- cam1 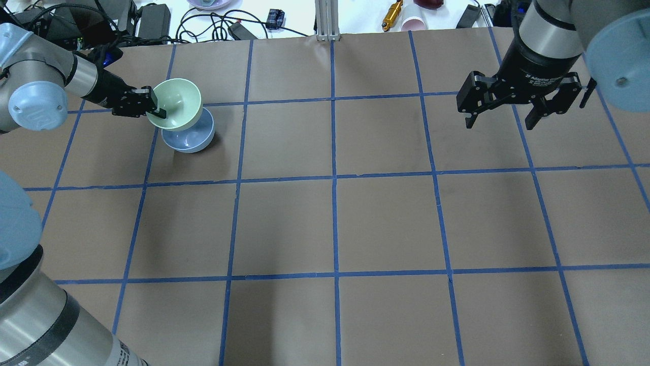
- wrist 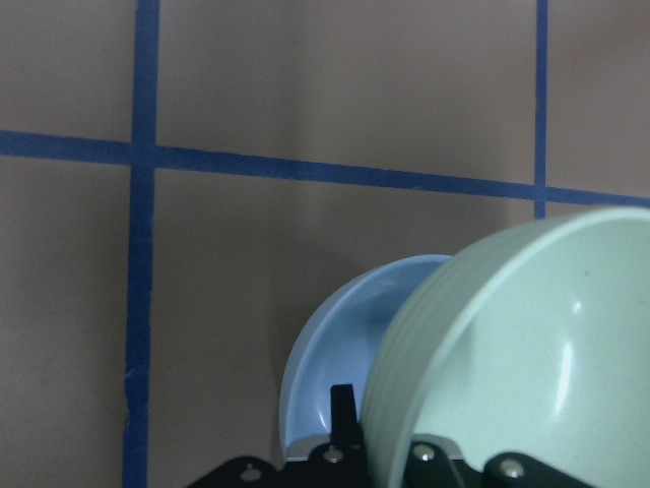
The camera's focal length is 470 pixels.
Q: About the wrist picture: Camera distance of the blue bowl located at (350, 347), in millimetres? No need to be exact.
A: about 234mm
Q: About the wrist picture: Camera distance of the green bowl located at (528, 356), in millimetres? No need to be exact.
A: about 162mm
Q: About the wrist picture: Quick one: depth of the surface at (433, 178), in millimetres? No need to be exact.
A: about 270mm
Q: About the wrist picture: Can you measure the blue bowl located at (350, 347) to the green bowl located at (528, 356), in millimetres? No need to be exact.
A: about 93mm
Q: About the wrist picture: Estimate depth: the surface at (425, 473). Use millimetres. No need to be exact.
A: about 106mm
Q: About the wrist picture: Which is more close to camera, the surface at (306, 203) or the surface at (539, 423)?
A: the surface at (539, 423)
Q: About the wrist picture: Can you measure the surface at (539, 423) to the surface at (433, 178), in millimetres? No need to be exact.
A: about 146mm
